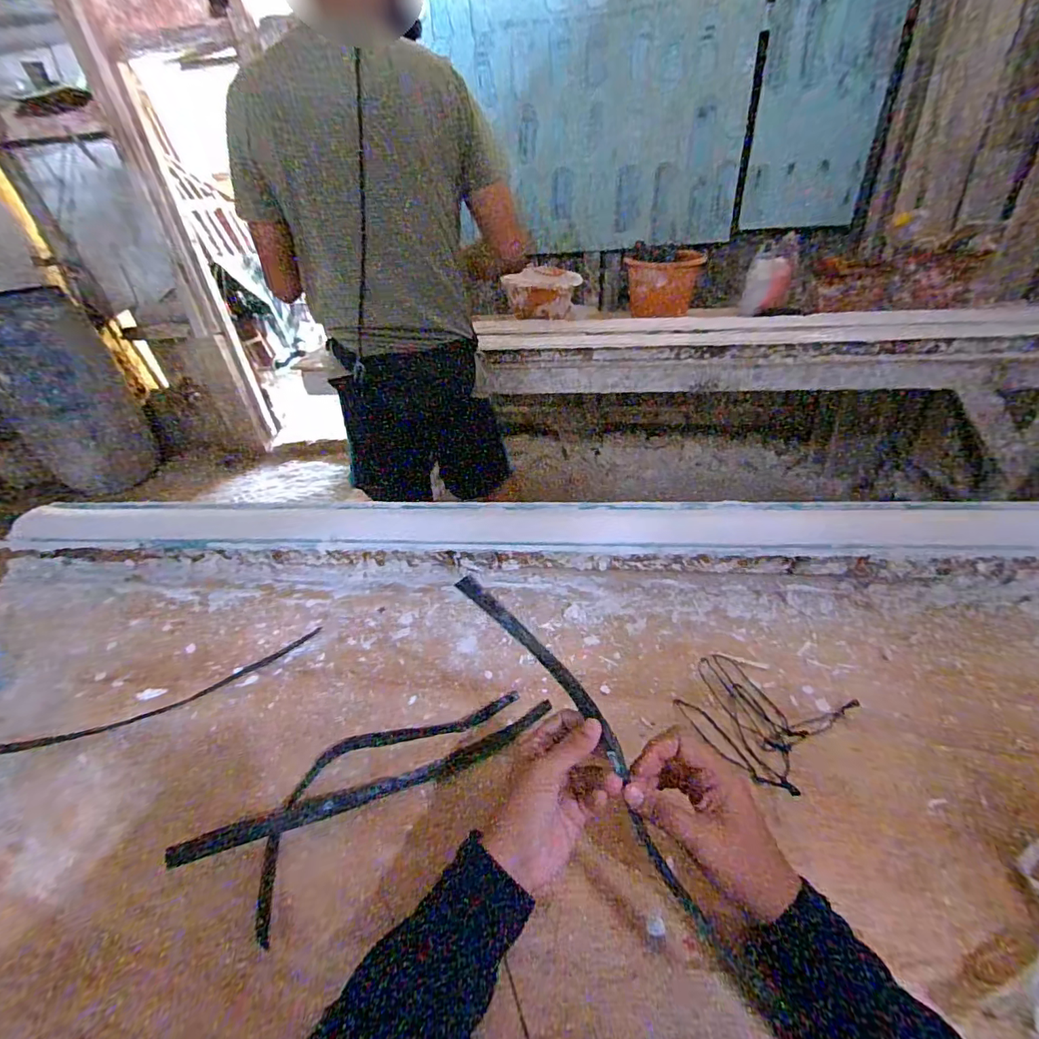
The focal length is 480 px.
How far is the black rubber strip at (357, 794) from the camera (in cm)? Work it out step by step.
Edge pixels: (173, 845), (538, 719)
Real span ≈ 36.1 cm
Span in the image = √((538 - 173)² + (845 - 719)²) = 386 px
Distance = focal length · real span / span in the image = 480 · 36.1 / 386 = 44.9 cm
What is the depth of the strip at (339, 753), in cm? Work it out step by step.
Edge pixels: (255, 919), (518, 695)
Real span ≈ 33.3 cm
Span in the image = √((518 - 255)² + (919 - 695)²) = 345 px
Distance = focal length · real span / span in the image = 480 · 33.3 / 345 = 46.3 cm
